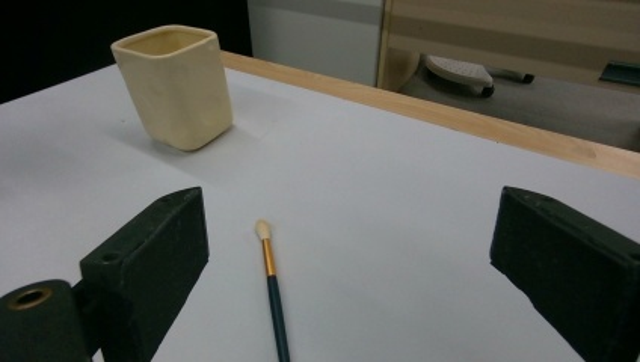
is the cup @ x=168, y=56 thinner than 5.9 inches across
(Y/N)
Y

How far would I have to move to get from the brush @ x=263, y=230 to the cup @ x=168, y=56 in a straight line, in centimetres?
I get 17.5 centimetres.

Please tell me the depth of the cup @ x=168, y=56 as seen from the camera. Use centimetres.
Its depth is about 28.9 centimetres.

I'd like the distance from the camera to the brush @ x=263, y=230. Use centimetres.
The depth is 26.7 centimetres.

